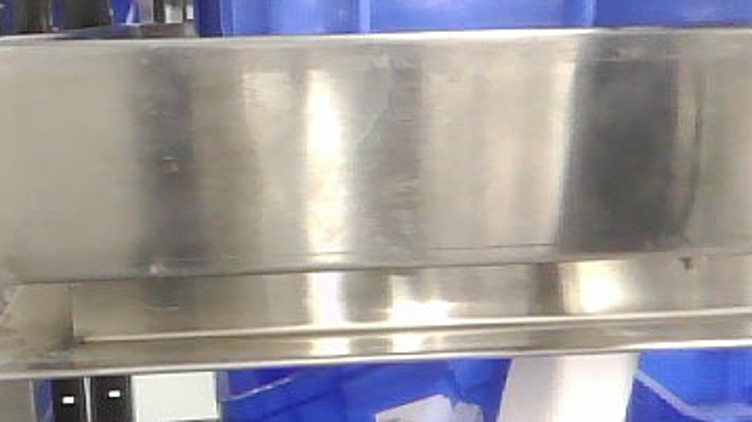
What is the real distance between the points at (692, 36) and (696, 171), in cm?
4.0
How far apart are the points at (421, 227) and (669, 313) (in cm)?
10.7
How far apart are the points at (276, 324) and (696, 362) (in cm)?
123.8
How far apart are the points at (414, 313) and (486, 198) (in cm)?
5.5
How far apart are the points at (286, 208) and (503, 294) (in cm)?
8.9
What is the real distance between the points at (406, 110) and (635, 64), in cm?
6.9
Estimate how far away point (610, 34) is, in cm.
30.4
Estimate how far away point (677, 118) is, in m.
0.309
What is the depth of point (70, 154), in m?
0.298
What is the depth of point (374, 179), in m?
0.306
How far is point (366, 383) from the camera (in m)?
0.944
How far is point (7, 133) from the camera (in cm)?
29.6
